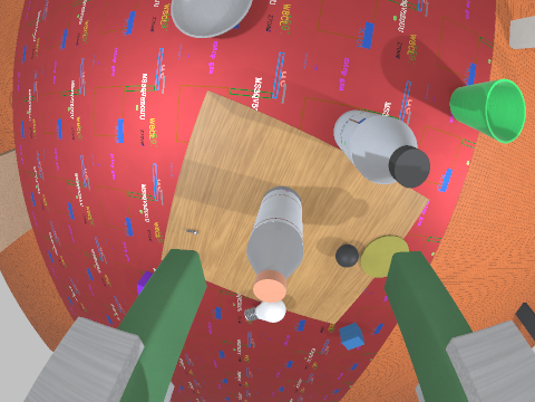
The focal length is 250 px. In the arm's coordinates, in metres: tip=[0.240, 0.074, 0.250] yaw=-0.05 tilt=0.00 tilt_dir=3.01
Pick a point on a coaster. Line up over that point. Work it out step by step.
Coaster: at (381, 255)
Spot straight below the gripper: (297, 144)
Gap right in the image ≈ 0.154 m
Gap up in the image ≈ -0.192 m
Image right, in the arm's axes = (cos(yaw), sin(yaw)) = (cos(-0.05), sin(-0.05)) = (0.999, -0.050)
Image up, in the arm's axes = (-sin(yaw), cos(yaw)) = (0.050, 0.999)
Move = gap right × image right + gap up × image up = 0.154 × (0.999, -0.050) + (-0.192) × (0.050, 0.999) = (0.144, -0.200) m
Goal = tip + move = (0.240, 0.074) + (0.144, -0.200) = (0.384, -0.126) m
Distance to move = √(0.144² + (-0.200)²) = 0.246 m
Lined up to begin with (within 0.02 m)? 0.246 ≥ 0.02, so no
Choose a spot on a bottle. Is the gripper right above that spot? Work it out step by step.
Bottle: at (380, 146)
Spot straight below the gripper: (297, 144)
Gap right in the image ≈ 0.068 m
Gap up in the image ≈ 0.028 m
Image right, in the arm's axes = (cos(yaw), sin(yaw)) = (cos(-0.05), sin(-0.05)) = (0.999, -0.050)
Image up, in the arm's axes = (-sin(yaw), cos(yaw)) = (0.050, 0.999)
Move = gap right × image right + gap up × image up = 0.068 × (0.999, -0.050) + 0.028 × (0.050, 0.999) = (0.069, 0.025) m
Goal = tip + move = (0.240, 0.074) + (0.069, 0.025) = (0.309, 0.099) m
Distance to move = √(0.069² + 0.025²) = 0.073 m
Lined up (within 0.02 m)? 0.073 ≥ 0.02, so no
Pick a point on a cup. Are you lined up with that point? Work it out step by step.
Cup: at (499, 108)
Spot straight below the gripper: (297, 144)
Gap right in the image ≈ 0.303 m
Gap up in the image ≈ 0.088 m
Image right, in the arm's axes = (cos(yaw), sin(yaw)) = (cos(-0.05), sin(-0.05)) = (0.999, -0.050)
Image up, in the arm's axes = (-sin(yaw), cos(yaw)) = (0.050, 0.999)
Move = gap right × image right + gap up × image up = 0.303 × (0.999, -0.050) + 0.088 × (0.050, 0.999) = (0.307, 0.073) m
Goal = tip + move = (0.240, 0.074) + (0.307, 0.073) = (0.547, 0.147) m
Distance to move = √(0.307² + 0.073²) = 0.316 m
Lined up (within 0.02 m)? 0.316 ≥ 0.02, so no
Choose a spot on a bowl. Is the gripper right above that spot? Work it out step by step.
Bowl: at (207, 16)
Spot straight below the gripper: (297, 144)
Gap right in the image ≈ -0.131 m
Gap up in the image ≈ 0.199 m
Image right, in the arm's axes = (cos(yaw), sin(yaw)) = (cos(-0.05), sin(-0.05)) = (0.999, -0.050)
Image up, in the arm's axes = (-sin(yaw), cos(yaw)) = (0.050, 0.999)
Move = gap right × image right + gap up × image up = -0.131 × (0.999, -0.050) + 0.199 × (0.050, 0.999) = (-0.121, 0.205) m
Goal = tip + move = (0.240, 0.074) + (-0.121, 0.205) = (0.119, 0.279) m
Distance to move = √((-0.121)² + 0.205²) = 0.238 m
Lined up (within 0.02 m)? 0.238 ≥ 0.02, so no
